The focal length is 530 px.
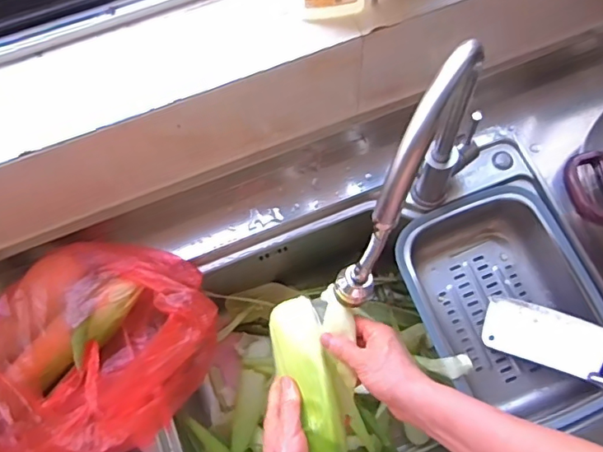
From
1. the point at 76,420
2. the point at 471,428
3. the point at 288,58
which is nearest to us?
the point at 471,428

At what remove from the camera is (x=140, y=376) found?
2.228ft

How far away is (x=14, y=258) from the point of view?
99.1 centimetres

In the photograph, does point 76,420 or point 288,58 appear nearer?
point 76,420

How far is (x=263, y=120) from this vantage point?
31.84 inches

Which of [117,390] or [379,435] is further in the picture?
[379,435]

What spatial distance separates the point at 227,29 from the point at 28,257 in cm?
59.9

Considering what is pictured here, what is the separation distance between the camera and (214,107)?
0.792 metres

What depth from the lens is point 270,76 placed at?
79.1cm

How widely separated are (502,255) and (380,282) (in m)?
0.219

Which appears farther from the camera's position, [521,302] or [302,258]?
[302,258]

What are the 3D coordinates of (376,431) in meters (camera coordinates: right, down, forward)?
(0.111, 0.306, 0.766)

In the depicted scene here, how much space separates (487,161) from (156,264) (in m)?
0.517

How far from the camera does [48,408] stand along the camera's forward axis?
0.632 m

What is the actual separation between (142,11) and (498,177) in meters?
0.547

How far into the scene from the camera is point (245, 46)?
70.1cm

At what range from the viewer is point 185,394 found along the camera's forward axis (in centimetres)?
74.5

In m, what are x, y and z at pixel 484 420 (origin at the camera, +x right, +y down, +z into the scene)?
(0.165, 0.174, 0.459)

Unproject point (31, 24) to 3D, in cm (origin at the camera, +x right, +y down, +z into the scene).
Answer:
(-32.9, -24.5, 68.3)

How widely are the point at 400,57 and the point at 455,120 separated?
28.9 cm

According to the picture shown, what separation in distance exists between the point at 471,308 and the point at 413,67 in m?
0.400

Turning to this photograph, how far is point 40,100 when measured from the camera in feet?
2.292

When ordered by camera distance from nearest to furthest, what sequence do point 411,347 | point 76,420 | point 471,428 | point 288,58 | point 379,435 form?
point 471,428, point 76,420, point 288,58, point 379,435, point 411,347
